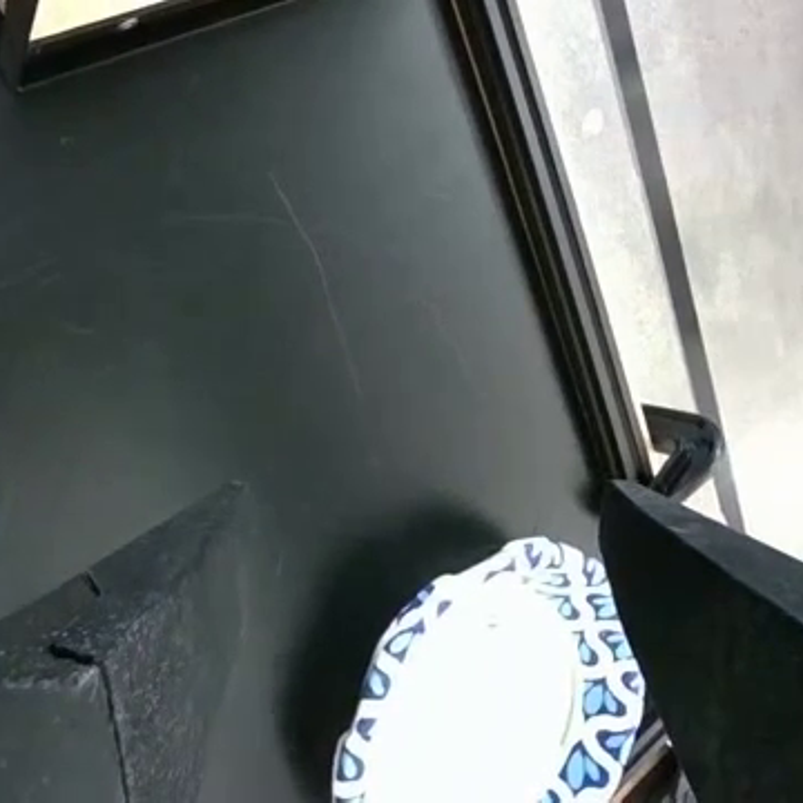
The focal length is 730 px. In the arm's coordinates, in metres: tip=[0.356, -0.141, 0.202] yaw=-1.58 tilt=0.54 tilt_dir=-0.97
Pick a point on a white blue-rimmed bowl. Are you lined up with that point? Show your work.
White blue-rimmed bowl: pixel (502, 688)
Where the gripper would land: (177, 415)
Offset right in the picture ≈ 0.175 m
Offset up in the picture ≈ -0.157 m
Picture right, in the arm's axes = (cos(yaw), sin(yaw)) = (cos(-1.58), sin(-1.58)) = (-0.009, -1.000)
Picture up, in the arm's axes = (-sin(yaw), cos(yaw)) = (1.000, -0.009)
Move = offset right × picture right + offset up × picture up = 0.175 × (-0.009, -1.000) + (-0.157) × (1.000, -0.009) = (-0.159, -0.174) m
Target = tip + move = (0.356, -0.141) + (-0.159, -0.174) = (0.197, -0.315) m
Length of the move = √((-0.159)² + (-0.174)²) = 0.236 m
Lined up (within 0.02 m)? 0.236 ≥ 0.02, so no
